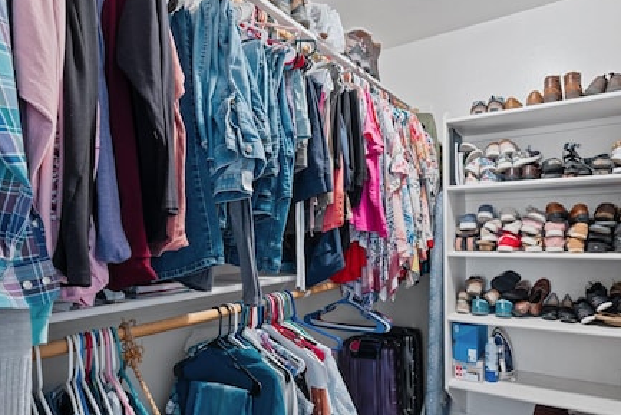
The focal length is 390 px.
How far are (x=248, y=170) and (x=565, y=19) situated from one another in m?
2.36

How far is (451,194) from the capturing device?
7.35 ft

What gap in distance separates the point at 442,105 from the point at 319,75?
1.56 metres

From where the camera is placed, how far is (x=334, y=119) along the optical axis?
1411mm

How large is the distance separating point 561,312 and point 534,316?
0.45ft

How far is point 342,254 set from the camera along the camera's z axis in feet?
4.64

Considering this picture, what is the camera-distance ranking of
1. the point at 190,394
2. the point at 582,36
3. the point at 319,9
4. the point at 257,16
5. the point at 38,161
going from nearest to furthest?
the point at 38,161 < the point at 190,394 < the point at 257,16 < the point at 319,9 < the point at 582,36

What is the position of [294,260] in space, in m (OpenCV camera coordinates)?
(-0.05, 0.20, 1.43)

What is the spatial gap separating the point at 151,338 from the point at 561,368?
86.9 inches

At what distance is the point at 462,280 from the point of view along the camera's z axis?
2369 millimetres

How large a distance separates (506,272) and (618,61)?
4.39 feet

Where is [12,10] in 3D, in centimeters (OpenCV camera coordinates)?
(-43, -28, 65)

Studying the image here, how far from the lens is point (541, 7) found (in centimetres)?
233

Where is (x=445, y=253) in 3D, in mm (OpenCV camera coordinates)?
(793, 272, 2181)

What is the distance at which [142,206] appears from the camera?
2.55 feet

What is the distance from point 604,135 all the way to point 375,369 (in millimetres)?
1884

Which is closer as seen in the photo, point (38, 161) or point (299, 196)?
point (38, 161)

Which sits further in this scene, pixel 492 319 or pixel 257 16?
pixel 492 319

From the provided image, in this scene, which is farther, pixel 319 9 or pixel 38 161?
pixel 319 9

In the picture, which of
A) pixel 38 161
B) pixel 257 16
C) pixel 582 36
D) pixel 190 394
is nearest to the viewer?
pixel 38 161

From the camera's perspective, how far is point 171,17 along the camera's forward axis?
40.6 inches

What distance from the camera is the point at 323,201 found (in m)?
1.30

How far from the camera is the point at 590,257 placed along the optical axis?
1.77 m
